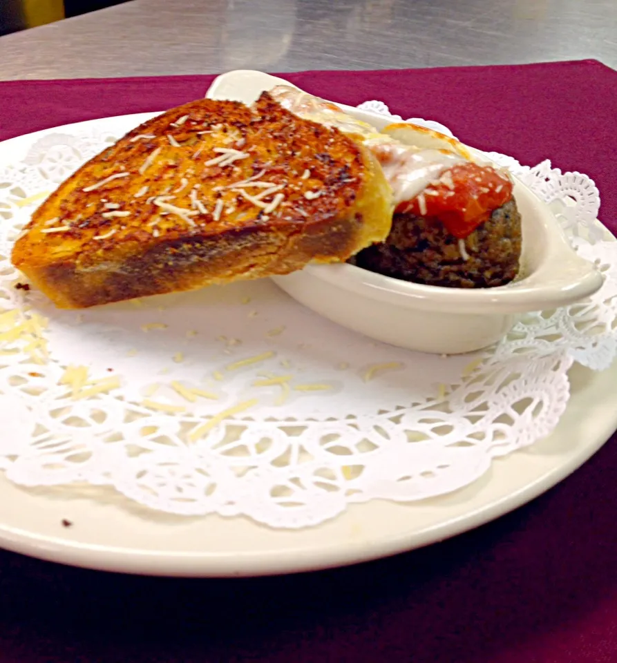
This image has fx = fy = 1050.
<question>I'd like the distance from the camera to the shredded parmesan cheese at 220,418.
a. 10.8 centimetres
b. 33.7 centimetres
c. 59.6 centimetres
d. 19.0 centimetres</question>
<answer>b</answer>
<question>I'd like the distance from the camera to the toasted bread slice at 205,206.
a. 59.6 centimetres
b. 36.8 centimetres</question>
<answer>b</answer>
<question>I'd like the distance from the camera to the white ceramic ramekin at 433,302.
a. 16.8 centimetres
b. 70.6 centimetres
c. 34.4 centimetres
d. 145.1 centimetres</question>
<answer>c</answer>
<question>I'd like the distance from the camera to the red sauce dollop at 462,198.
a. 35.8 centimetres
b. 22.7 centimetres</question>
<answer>a</answer>
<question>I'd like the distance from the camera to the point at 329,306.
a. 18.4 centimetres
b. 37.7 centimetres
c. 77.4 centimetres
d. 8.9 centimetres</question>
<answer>b</answer>
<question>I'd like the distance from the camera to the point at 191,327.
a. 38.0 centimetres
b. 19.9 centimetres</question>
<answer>a</answer>
